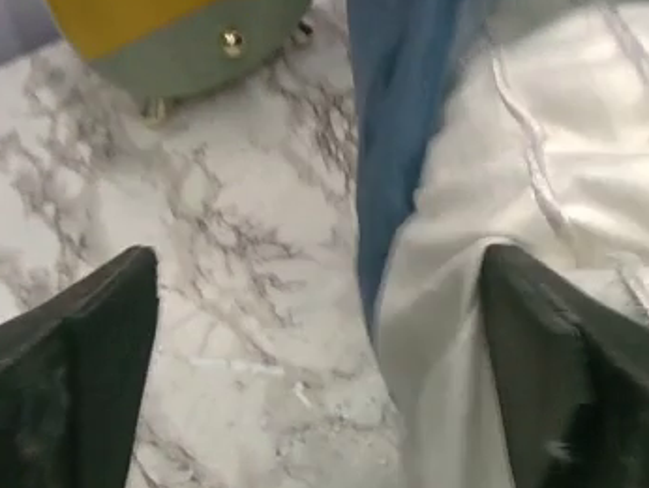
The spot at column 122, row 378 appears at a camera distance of 12.6 centimetres.
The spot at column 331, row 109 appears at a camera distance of 60.1 centimetres.
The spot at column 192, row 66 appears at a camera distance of 59.4 centimetres.
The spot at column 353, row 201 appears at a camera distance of 53.8 centimetres.
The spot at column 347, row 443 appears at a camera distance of 42.6 centimetres.
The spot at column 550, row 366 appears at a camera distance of 10.1 centimetres.
